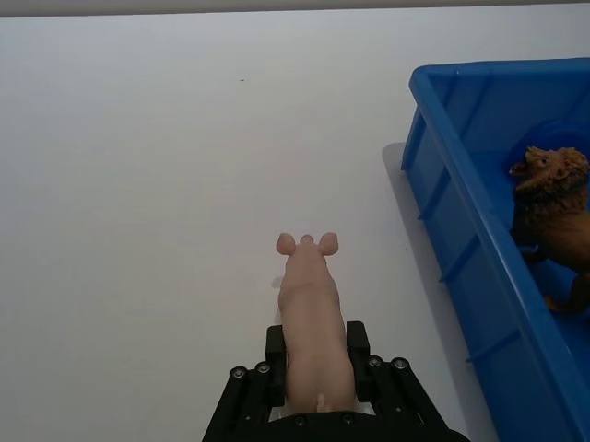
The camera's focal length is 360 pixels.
**Say which is nearer to the lens: pixel column 100, row 257 or pixel column 40, row 13.
A: pixel column 40, row 13
B: pixel column 100, row 257**
B

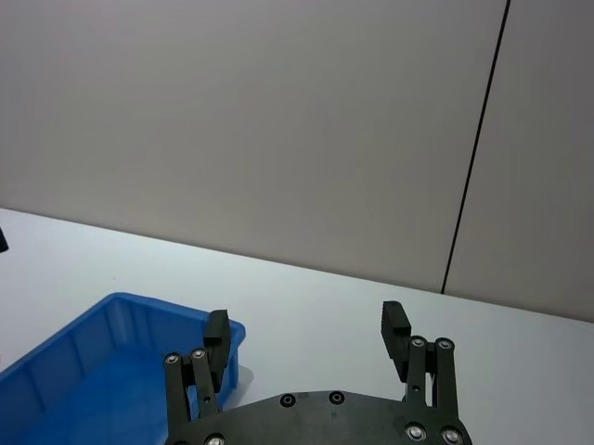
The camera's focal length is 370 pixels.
**Say which is nearer to the lens: pixel column 335, row 36 or pixel column 367, row 233.
A: pixel column 367, row 233
B: pixel column 335, row 36**
B

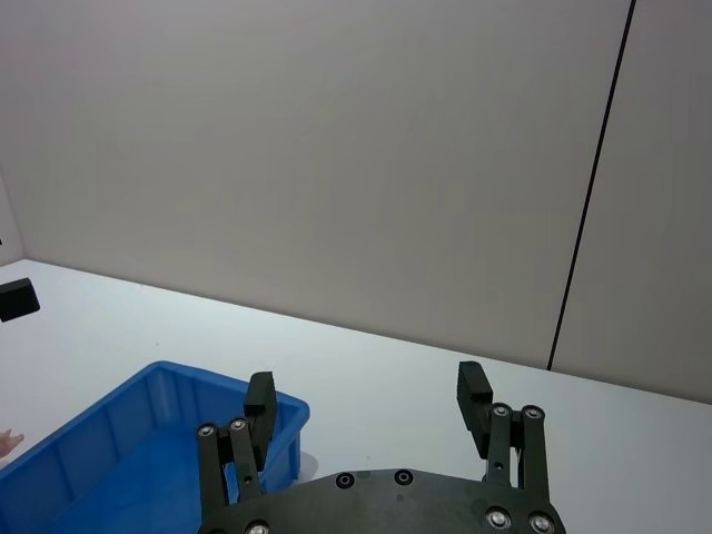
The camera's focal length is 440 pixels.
**Say which is nearer to the lens: pixel column 557, row 476 or pixel column 183, row 45.
A: pixel column 183, row 45
B: pixel column 557, row 476**
B

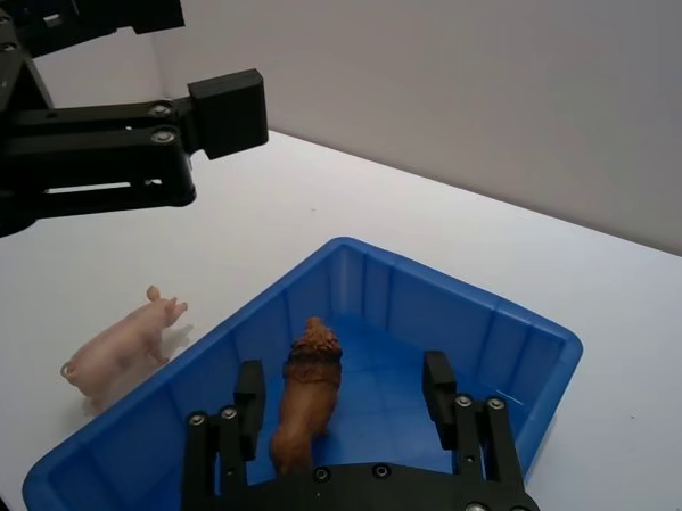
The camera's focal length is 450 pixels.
**Say which is nearer to the lens: pixel column 638, row 380 or pixel column 55, row 458.
A: pixel column 638, row 380
B: pixel column 55, row 458**
B

